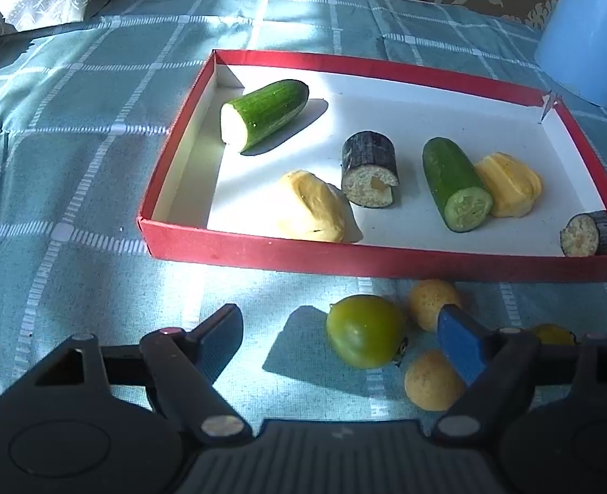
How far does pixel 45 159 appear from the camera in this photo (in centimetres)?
25.0

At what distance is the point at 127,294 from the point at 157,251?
0.093 ft

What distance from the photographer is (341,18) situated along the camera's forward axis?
1.446ft

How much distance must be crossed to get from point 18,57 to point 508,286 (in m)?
0.539

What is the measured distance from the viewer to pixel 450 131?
0.303 metres

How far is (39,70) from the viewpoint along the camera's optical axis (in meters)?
0.330

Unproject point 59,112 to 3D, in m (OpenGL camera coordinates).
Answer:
(-0.212, 0.108, -0.286)

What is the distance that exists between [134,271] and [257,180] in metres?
0.096

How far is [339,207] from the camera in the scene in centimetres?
22.5

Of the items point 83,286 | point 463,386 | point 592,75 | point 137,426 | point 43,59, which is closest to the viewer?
point 137,426

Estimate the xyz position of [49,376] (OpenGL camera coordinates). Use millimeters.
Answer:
(-59, -31, -76)

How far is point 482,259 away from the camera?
0.199 metres

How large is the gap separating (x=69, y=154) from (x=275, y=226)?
0.548 feet

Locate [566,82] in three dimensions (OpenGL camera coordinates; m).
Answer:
(0.337, 0.208, -0.406)

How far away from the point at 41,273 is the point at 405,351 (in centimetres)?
20.2

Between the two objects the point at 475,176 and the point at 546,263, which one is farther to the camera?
the point at 475,176

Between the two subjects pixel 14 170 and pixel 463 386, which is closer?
pixel 463 386

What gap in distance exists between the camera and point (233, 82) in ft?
1.036

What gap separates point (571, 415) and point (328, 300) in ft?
0.520

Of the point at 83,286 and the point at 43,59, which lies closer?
the point at 83,286

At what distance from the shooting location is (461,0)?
582 mm

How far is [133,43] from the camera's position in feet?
1.200

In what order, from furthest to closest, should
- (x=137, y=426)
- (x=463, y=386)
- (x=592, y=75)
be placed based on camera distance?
(x=592, y=75), (x=463, y=386), (x=137, y=426)
